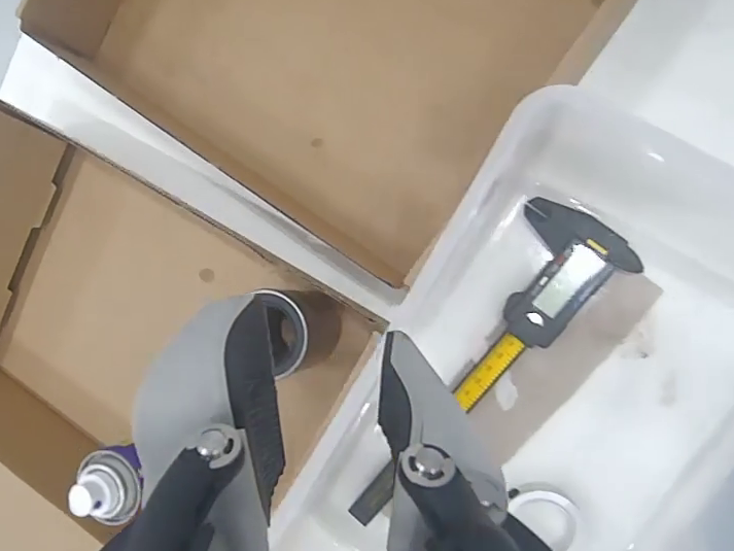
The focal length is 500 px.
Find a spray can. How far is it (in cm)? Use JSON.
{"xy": [106, 484], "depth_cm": 26.5}
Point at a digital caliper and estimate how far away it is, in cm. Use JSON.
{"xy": [564, 277], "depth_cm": 27.6}
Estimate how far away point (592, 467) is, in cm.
29.2
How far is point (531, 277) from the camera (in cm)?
29.3
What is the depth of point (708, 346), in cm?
27.0
